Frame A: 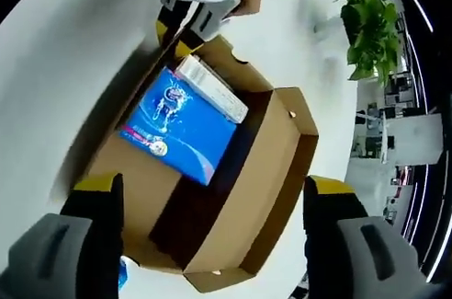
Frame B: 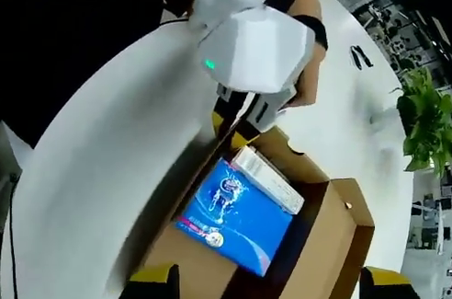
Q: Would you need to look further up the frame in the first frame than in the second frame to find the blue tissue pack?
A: yes
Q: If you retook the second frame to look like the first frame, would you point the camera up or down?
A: down
